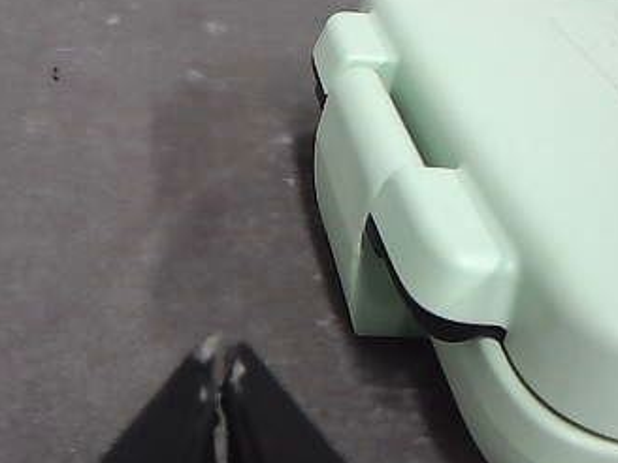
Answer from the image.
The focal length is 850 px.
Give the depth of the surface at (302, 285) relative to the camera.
336 millimeters

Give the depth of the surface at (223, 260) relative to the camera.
339 millimeters

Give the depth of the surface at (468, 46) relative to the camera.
330 millimeters

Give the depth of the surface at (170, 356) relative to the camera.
292 millimeters

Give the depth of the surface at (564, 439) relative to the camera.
224 millimeters

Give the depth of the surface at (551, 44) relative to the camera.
344 millimeters

